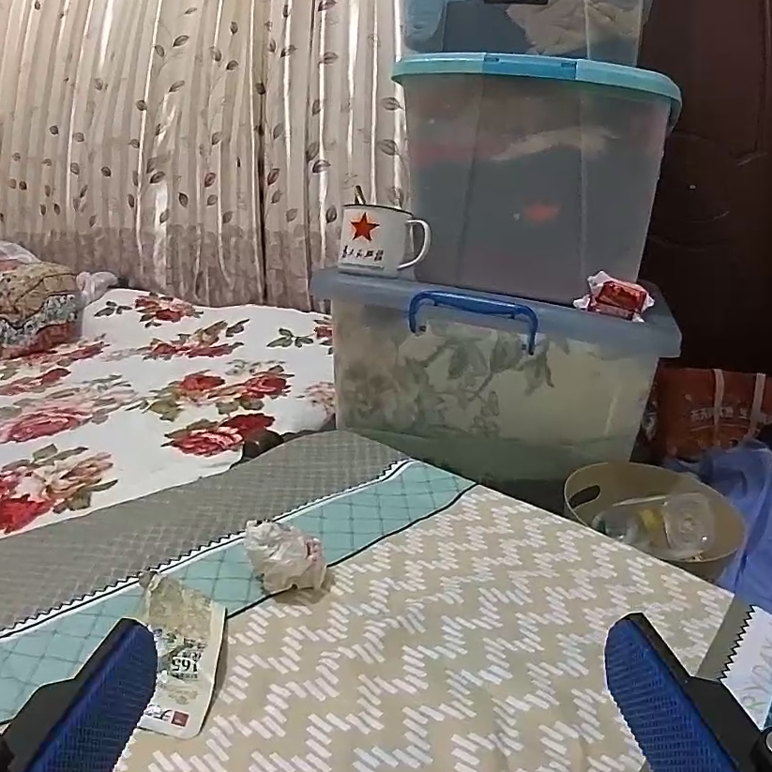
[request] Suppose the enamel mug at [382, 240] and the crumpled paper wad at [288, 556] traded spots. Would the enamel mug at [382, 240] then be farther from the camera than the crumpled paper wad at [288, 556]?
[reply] no
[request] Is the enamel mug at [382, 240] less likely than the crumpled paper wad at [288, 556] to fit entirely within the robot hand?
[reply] yes
